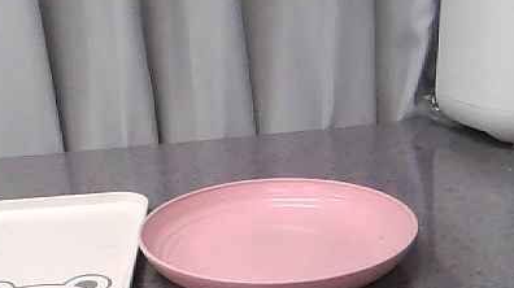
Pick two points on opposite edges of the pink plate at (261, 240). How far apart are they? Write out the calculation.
Actual size ≈ 18.7 cm
Edge pixels: (140, 240), (412, 240)
Size in pixels = 412 - 140 = 272 px
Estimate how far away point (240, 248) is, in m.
0.481
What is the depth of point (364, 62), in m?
0.818
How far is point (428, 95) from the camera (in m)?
0.803
